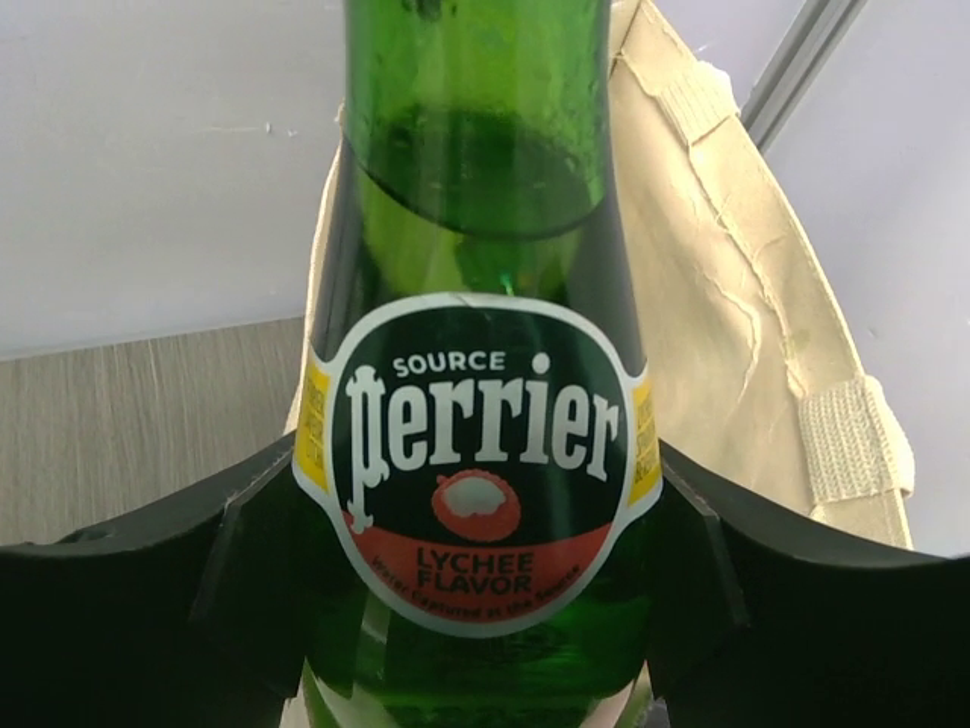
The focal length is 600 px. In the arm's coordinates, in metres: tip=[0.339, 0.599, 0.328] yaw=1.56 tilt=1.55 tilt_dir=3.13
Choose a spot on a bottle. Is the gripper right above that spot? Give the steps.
Bottle: at (476, 461)
Where the gripper would land: (476, 434)
Error right in the image ~ -0.011 m
Error up in the image ~ -0.041 m
Image right, in the arm's axes = (cos(yaw), sin(yaw)) = (cos(1.56), sin(1.56)) = (0.011, 1.000)
Image up, in the arm's axes = (-sin(yaw), cos(yaw)) = (-1.000, 0.011)
Move = error right * image right + error up * image up = -0.011 * (0.011, 1.000) + (-0.041) * (-1.000, 0.011) = (0.041, -0.011) m
New position = tip + move = (0.339, 0.599) + (0.041, -0.011) = (0.380, 0.588) m
Distance to move = sqrt(0.041**2 + (-0.011)**2) = 0.042 m
Lined up (within 0.02 m)? 0.042 >= 0.02, so no
